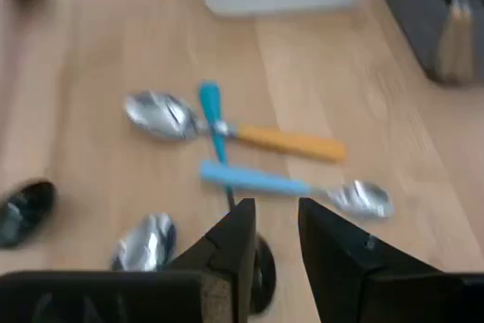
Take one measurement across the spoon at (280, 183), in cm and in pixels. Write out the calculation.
Physical size ≈ 15.4 cm
Edge pixels: (199, 169), (392, 204)
Size in the image = √((392 - 199)² + (204 - 169)²) = 196 px
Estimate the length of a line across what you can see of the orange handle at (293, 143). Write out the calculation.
Physical size ≈ 9.6 cm
Edge pixels: (237, 134), (345, 152)
Size in the image = √((345 - 237)² + (152 - 134)²) = 109 px
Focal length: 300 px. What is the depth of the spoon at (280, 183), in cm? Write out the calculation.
Distance = focal length · physical size / size in the image = 300 · 15.4 / 196 = 23.6 cm
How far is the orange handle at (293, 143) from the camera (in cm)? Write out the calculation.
Distance = focal length · physical size / size in the image = 300 · 9.6 / 109 = 26.4 cm
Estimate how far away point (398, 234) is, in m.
0.238
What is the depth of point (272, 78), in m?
0.296
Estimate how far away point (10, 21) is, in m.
0.303
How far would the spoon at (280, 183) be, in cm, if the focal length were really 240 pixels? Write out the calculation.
Distance = focal length · physical size / size in the image = 240 · 15.4 / 196 = 18.9 cm
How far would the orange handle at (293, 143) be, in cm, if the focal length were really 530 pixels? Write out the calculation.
Distance = focal length · physical size / size in the image = 530 · 9.6 / 109 = 46.7 cm
